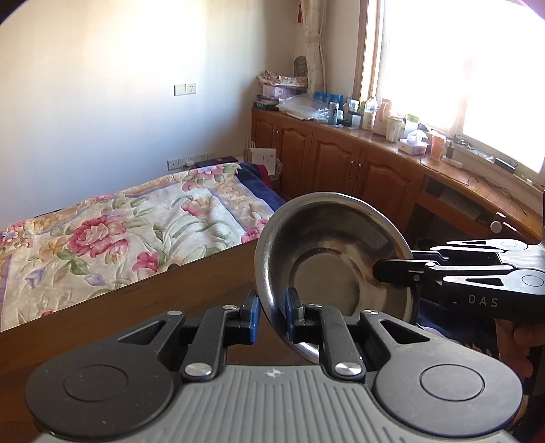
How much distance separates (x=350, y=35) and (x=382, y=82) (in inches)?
16.68

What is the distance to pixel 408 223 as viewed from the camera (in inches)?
44.51

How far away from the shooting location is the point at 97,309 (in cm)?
26.9

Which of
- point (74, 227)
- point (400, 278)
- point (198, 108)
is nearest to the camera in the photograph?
point (400, 278)

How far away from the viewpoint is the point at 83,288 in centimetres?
59.3

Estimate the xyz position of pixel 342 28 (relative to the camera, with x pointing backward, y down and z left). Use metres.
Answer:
(-1.326, -1.512, -0.486)

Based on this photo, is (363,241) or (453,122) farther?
(453,122)

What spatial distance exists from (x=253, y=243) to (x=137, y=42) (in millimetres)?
1782

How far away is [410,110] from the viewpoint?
130.4 cm

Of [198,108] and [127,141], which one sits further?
[198,108]

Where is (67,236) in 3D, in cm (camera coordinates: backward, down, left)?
(-76.8, 0.0, 84.3)

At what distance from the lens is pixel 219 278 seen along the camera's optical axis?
0.343 m

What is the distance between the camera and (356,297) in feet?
0.628

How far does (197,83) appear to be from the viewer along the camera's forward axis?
158.2cm

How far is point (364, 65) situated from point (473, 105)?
78.3cm

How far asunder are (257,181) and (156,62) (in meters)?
1.217

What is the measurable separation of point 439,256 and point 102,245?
3.112 ft

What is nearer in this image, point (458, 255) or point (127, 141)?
point (458, 255)

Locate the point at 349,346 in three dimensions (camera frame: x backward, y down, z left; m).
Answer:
(-0.071, 0.034, -0.023)

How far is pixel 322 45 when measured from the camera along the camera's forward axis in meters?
1.505

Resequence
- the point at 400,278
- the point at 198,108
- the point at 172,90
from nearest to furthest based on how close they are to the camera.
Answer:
the point at 400,278 < the point at 172,90 < the point at 198,108

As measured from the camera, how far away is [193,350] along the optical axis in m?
0.068

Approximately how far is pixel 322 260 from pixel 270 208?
32.96 inches
